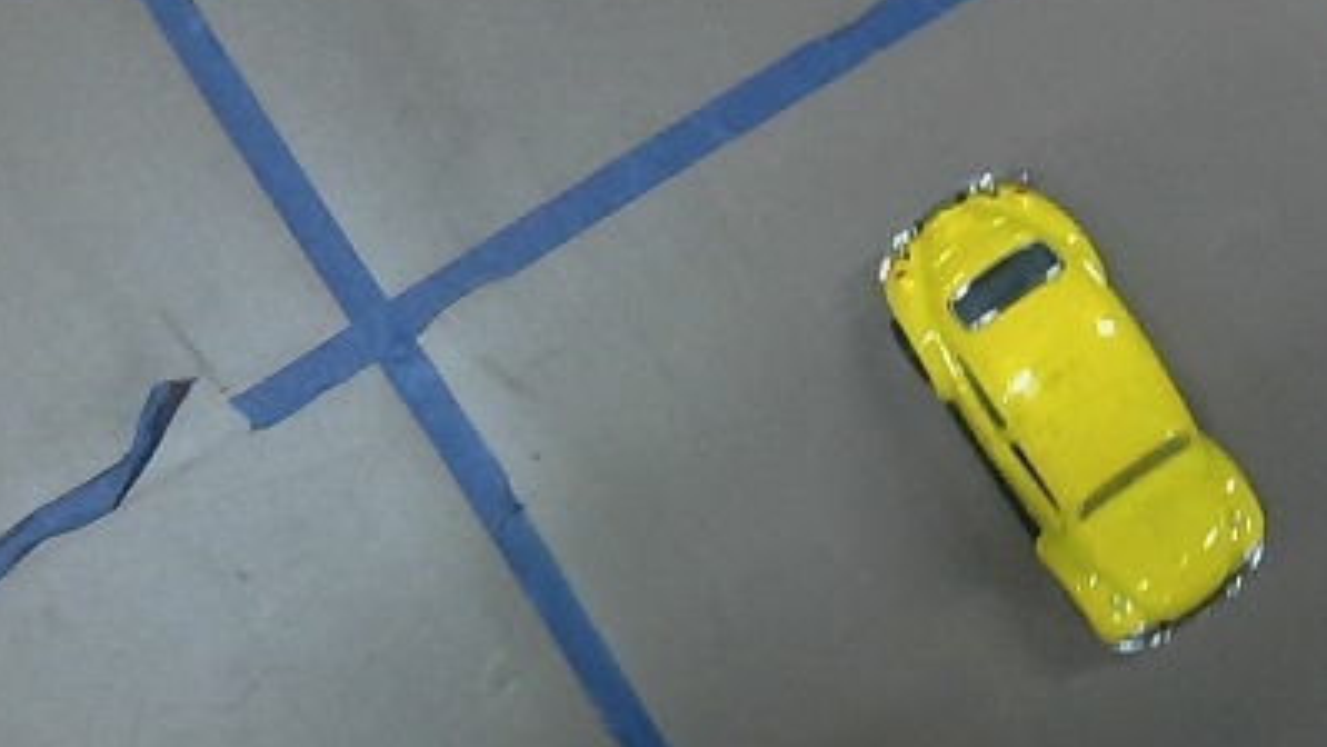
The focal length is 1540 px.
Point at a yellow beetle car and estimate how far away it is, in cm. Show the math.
Pixel: (1141, 515)
Edge pixels: (937, 208), (1202, 605)
Apparent span = sqrt((1202 - 937)**2 + (605 - 208)**2) = 477 px
Actual span ~ 10.5 cm
Depth = focal length * actual span / apparent span = 1540 * 10.5 / 477 = 33.9 cm
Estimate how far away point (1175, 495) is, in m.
0.332
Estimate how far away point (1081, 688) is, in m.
0.368
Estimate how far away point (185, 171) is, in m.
0.346
